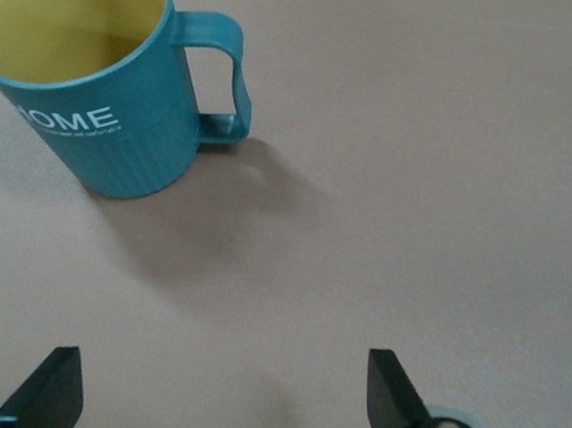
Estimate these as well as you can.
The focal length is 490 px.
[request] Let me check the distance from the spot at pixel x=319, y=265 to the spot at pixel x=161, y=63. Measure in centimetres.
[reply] Around 11.8cm.
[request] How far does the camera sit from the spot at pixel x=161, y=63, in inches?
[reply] Maybe 7.3in.
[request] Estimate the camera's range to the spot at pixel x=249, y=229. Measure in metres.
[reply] Approximately 0.246m.
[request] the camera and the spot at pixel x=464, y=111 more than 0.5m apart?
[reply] No.
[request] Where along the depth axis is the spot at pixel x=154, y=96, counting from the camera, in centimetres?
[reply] Somewhere near 19.4cm.
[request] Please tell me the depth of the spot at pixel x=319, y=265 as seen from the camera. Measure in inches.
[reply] About 9.3in.
